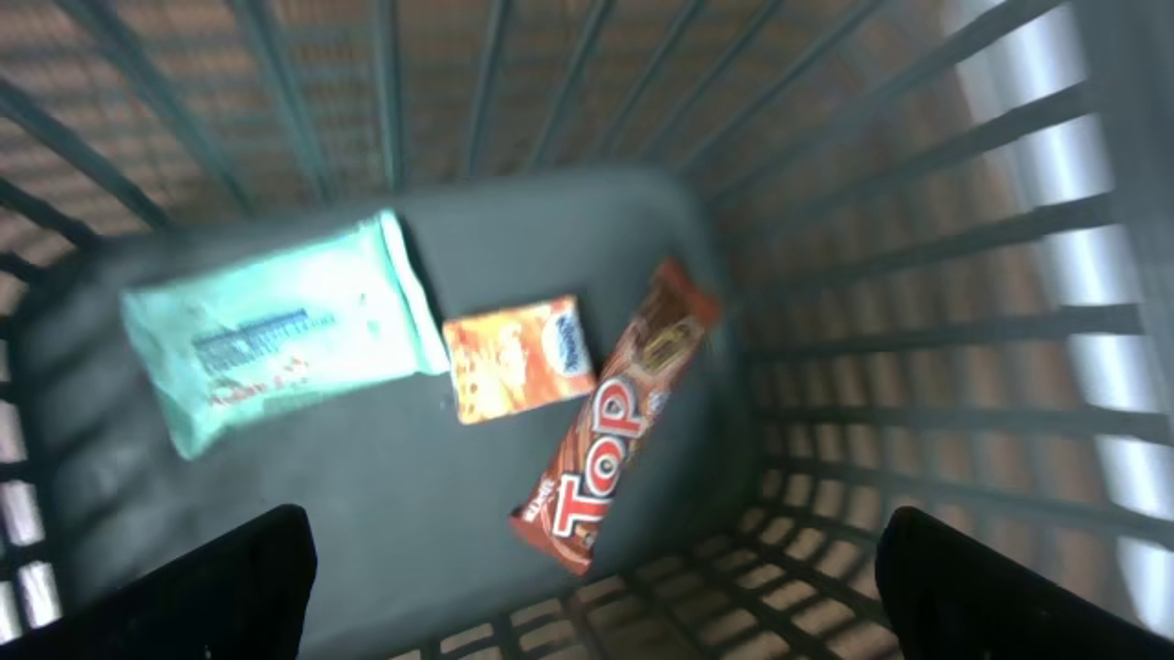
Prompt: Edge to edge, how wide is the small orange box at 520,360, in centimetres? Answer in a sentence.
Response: The estimated width of the small orange box at 520,360 is 7.2 cm.

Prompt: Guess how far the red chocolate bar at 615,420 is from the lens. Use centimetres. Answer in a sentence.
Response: The distance between the lens and the red chocolate bar at 615,420 is 33.8 cm.

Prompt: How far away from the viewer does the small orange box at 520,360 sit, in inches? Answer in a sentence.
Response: Relative to the camera, the small orange box at 520,360 sits at a depth of 12.2 in.

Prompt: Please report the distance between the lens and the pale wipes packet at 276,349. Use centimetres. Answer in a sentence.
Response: The z-distance from the camera to the pale wipes packet at 276,349 is 28.3 cm.

